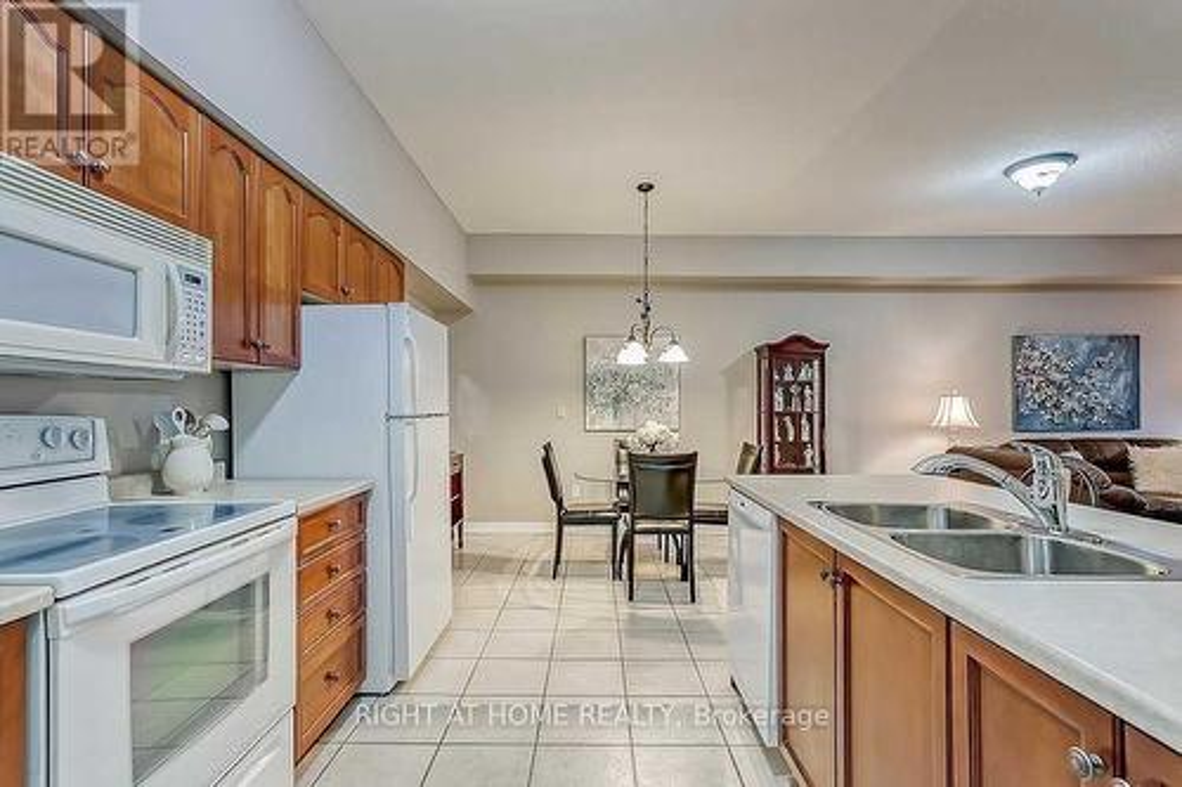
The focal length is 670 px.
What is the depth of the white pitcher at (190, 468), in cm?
213.3
